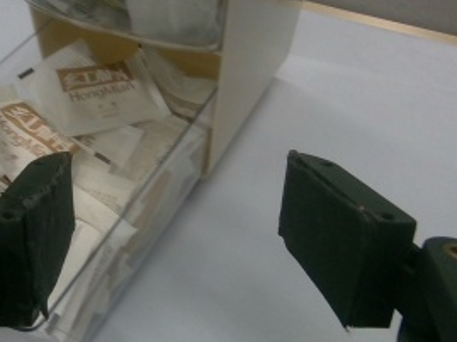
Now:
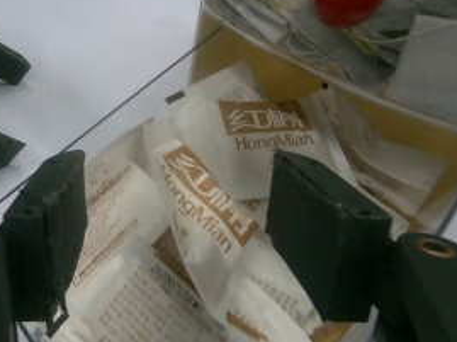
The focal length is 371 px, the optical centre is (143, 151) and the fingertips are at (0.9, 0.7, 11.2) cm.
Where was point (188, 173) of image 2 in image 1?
[22, 118]
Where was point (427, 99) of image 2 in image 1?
[155, 29]
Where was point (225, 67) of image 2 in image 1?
[65, 45]
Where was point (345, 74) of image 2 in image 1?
[108, 23]
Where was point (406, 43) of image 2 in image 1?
out of view
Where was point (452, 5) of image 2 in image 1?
out of view
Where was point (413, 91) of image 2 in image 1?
[145, 25]
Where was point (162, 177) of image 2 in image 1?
out of view
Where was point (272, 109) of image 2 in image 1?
[101, 69]
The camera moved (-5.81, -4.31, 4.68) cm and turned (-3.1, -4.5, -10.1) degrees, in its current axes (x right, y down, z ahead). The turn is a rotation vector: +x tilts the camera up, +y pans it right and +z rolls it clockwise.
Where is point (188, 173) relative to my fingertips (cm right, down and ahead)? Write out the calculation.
In image 1: (22, 118)
Lens distortion: small
Without the rotation = (22, 118) rotated by (3.1, 4.5, 10.1) degrees = (62, 81)
Parallax in x = 62 - 188 = -126 px
Pixels from centre = 62 - 143 = -81 px
Depth = (focal length * move right - pixels from centre * move ahead) / parallax = (371 * (-5.81) - (-81) * 4.68) / (-126) = (-2155.51 - (-379.08)) / (-126) = -1776.43 / (-126) = 14.1 cm
Right of the camera = (x - centre x) * depth / focal length = (188 - 143) * 14.1 / 371 = 1.7 cm
Down from the camera = (y - centre y) * depth / focal length = (173 - 151) * 14.1 / 371 = 0.8 cm
Offset = (right, down, depth) - fingertips = (1.7, 0.8, 14.1) - (0.9, 0.7, 11.2) = (0.8, 0.1, 2.9) cm
Would closing now pinch that exact spot? no
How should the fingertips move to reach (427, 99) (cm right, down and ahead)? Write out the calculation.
In image 1: (155, 29)
Lens distortion: small
Without the rotation = (155, 29) rotated by (3.1, 4.5, 10.1) degrees = (208, 12)
Parallax in x = 208 - 427 = -219 px
Pixels from centre = 208 - 143 = 65 px
Depth = (focal length * move right - pixels from centre * move ahead) / parallax = (371 * (-5.81) - 65 * 4.68) / (-219) = (-2155.51 - 304.2) / (-219) = -2459.71 / (-219) = 11.2 cm
Right of the camera = (x - centre x) * depth / focal length = (427 - 143) * 11.2 / 371 = 8.6 cm
Down from the camera = (y - centre y) * depth / focal length = (99 - 151) * 11.2 / 371 = -1.6 cm
Offset = (right, down, depth) - fingertips = (8.6, -1.6, 11.2) - (0.9, 0.7, 11.2) = (7.7, -2.3, 0.0) cm
Would closing now pinch that exact spot? no
